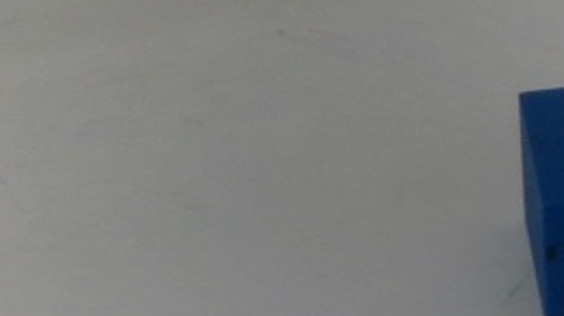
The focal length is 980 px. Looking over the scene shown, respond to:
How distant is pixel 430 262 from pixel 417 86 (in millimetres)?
98

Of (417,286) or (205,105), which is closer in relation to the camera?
(417,286)

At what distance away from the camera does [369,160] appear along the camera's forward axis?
0.354 metres

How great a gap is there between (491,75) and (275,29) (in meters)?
0.105

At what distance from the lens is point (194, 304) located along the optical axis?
0.315 m

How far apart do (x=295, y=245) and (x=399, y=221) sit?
36mm

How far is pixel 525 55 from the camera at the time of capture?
1.276ft

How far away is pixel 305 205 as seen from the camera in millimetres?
341

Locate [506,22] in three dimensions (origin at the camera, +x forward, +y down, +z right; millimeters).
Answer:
(410, -57, 94)

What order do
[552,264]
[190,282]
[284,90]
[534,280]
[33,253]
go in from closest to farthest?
1. [552,264]
2. [534,280]
3. [190,282]
4. [33,253]
5. [284,90]

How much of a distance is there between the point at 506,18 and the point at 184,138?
0.145 m

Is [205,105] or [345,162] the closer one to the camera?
[345,162]

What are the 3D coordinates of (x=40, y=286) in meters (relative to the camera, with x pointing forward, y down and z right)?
(0.336, 0.043, -0.080)

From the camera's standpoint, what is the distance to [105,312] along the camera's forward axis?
32.0cm

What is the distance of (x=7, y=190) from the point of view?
0.381 m

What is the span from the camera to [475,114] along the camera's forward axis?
36.4cm

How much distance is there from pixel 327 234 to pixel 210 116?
0.294 feet

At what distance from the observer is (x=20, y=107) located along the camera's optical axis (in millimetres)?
425

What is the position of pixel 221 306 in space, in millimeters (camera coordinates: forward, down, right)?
(312, 47, -19)

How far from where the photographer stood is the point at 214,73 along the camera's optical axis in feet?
1.380

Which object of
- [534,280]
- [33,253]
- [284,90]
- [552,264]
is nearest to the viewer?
[552,264]

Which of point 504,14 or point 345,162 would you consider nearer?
point 345,162

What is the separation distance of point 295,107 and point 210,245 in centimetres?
7.9
